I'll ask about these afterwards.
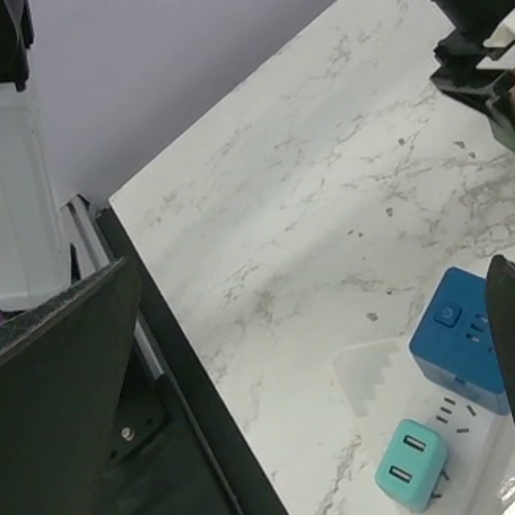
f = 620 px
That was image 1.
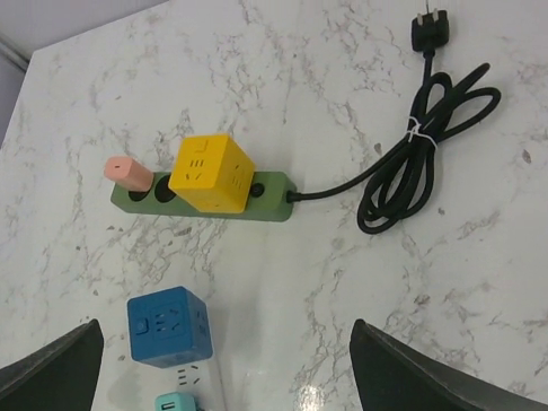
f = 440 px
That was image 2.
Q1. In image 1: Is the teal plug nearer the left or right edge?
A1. right

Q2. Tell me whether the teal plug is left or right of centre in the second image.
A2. left

